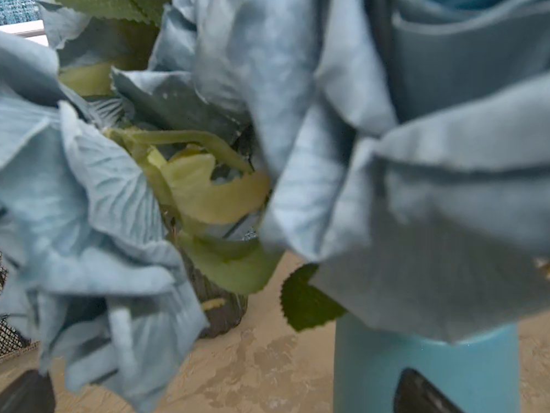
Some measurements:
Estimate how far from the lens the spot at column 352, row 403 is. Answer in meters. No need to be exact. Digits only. 0.18
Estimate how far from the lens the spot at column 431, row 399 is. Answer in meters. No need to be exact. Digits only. 0.09
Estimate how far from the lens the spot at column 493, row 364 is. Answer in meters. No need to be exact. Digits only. 0.16
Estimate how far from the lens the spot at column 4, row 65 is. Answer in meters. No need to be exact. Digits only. 0.08
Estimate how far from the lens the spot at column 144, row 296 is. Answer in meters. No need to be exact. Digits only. 0.09
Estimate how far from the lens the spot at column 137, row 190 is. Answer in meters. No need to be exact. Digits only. 0.09
